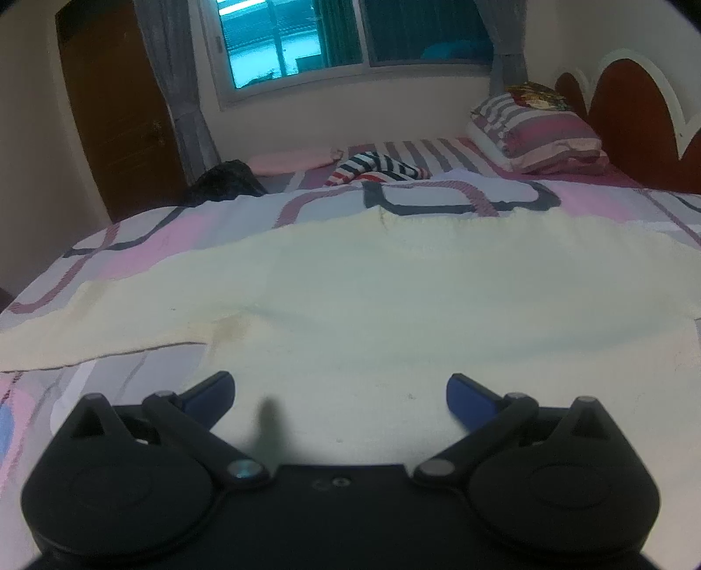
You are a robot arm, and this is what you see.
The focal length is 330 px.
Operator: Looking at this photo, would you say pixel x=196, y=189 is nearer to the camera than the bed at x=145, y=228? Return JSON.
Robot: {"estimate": false}
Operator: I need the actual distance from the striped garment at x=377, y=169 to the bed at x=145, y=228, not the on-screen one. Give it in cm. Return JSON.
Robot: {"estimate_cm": 61.7}
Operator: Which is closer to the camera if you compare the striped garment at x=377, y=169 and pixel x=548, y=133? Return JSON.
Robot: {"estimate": "striped garment at x=377, y=169"}
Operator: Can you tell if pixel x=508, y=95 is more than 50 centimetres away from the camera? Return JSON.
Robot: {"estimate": true}
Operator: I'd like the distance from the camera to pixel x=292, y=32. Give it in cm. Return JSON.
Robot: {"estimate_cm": 141.5}
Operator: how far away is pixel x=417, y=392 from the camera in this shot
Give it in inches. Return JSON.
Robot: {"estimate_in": 6.7}
